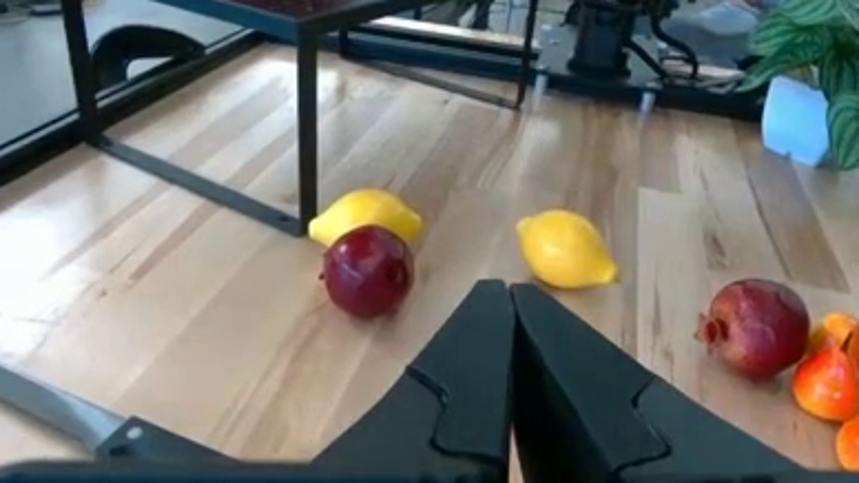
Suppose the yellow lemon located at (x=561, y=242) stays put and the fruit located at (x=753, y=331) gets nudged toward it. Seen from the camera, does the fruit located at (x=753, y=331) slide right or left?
Left.

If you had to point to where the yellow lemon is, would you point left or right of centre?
Right.

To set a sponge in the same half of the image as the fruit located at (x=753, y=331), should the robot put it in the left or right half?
Right.

